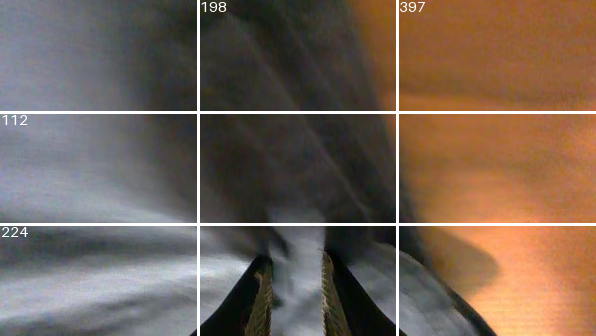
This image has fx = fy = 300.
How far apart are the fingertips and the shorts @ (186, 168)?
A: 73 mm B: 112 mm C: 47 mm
C
